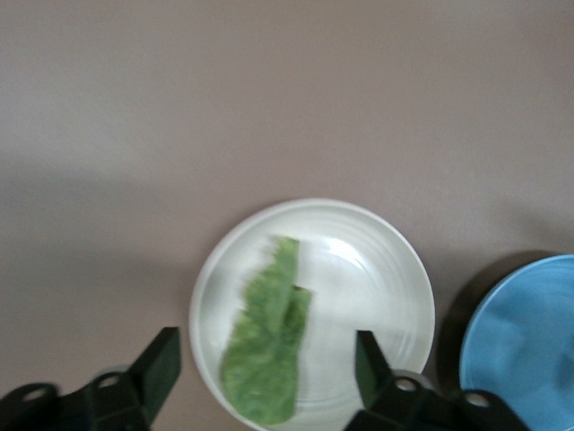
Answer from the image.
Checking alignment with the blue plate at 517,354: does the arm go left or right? Right!
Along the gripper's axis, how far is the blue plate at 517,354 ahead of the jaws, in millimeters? Roughly 145 mm ahead of the tips.
